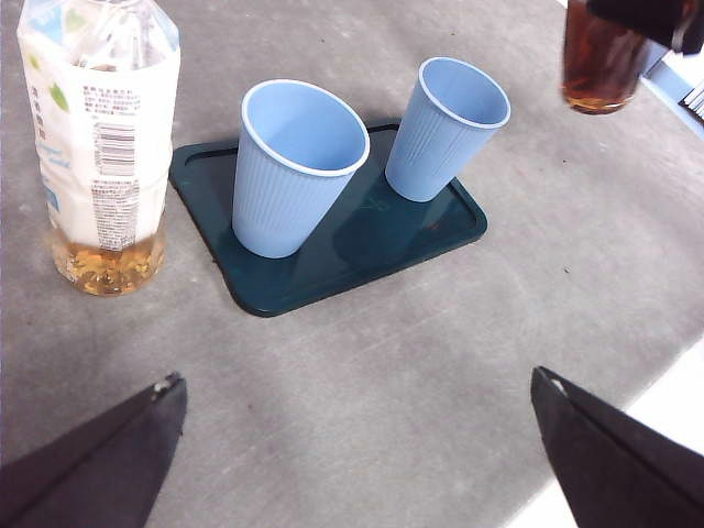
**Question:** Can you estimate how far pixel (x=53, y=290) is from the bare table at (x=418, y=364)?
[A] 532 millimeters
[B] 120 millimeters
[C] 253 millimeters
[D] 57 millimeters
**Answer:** C

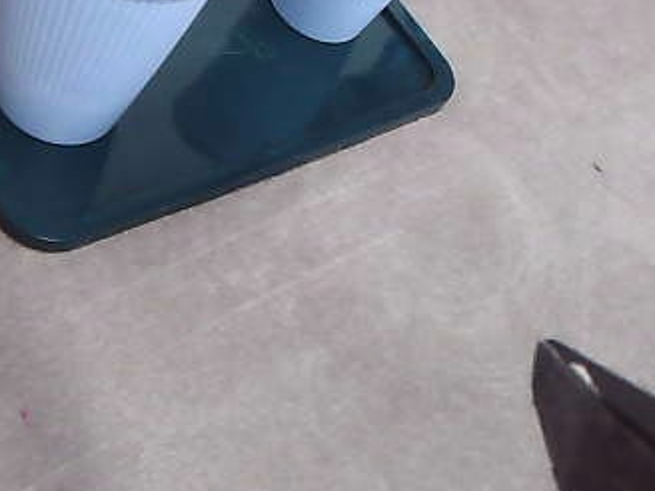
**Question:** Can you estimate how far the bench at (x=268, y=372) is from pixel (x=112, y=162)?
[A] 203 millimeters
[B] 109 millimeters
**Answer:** B

